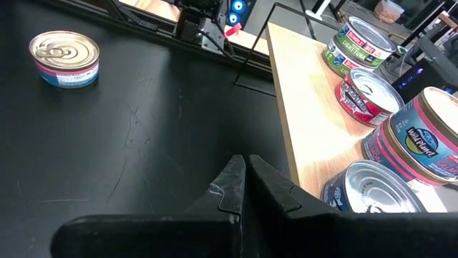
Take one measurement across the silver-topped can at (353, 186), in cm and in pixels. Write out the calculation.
Actual size ≈ 7.5 cm
Opposite edges: (324, 186), (408, 186)
Size in pixels = 408 - 324 = 84 px
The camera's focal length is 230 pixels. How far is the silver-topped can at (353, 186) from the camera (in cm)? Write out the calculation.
Depth = focal length * actual size / size in pixels = 230 * 7.5 / 84 = 20.5 cm
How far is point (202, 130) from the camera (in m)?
0.398
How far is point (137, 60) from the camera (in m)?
0.446
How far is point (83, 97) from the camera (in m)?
0.354
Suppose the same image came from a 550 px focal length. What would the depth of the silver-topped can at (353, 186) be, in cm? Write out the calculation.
Depth = focal length * actual size / size in pixels = 550 * 7.5 / 84 = 49.1 cm
